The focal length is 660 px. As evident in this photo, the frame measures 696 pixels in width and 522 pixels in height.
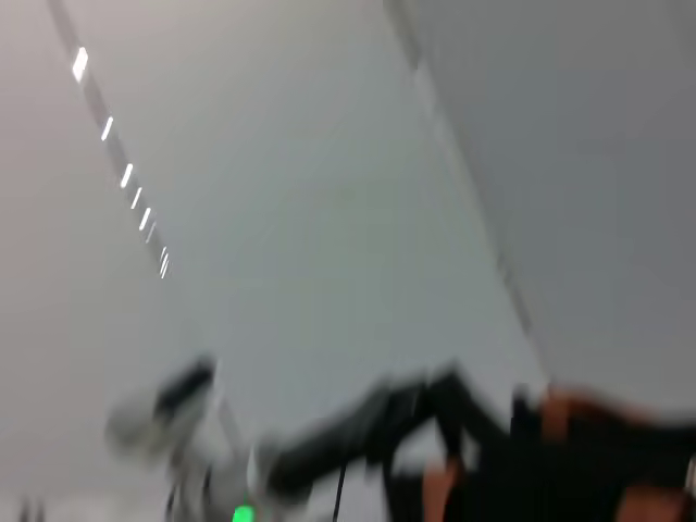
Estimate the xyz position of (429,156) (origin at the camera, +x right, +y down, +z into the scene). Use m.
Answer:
(0.101, -0.147, 0.906)

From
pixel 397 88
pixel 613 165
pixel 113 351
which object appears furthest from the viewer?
pixel 397 88

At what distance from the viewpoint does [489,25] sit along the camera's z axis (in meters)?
0.779

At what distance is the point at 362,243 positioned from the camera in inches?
33.97

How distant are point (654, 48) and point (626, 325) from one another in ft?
0.921

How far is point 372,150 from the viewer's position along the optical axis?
88.6 centimetres

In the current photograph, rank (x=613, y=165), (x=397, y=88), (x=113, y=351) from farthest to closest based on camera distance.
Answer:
(x=397, y=88)
(x=113, y=351)
(x=613, y=165)

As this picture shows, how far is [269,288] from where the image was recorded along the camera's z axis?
0.825 m

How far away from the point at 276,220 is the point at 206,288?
4.88 inches

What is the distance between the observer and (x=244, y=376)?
2.637 feet

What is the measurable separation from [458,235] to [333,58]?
29.4cm

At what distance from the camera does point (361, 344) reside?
0.843 metres

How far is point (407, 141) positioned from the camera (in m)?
0.901

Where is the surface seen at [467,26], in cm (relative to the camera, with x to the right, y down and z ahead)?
(13.8, -29.1, 81.8)

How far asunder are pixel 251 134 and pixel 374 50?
213 millimetres

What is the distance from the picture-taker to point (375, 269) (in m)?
0.862

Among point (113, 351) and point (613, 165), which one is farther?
point (113, 351)

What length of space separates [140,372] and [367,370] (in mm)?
274

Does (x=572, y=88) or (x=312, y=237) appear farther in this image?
(x=312, y=237)

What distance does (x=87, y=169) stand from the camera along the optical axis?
795 millimetres

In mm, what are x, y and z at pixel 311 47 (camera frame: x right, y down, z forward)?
(-59, -289, 888)

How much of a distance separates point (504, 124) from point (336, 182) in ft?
0.735

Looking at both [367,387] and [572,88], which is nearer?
[572,88]
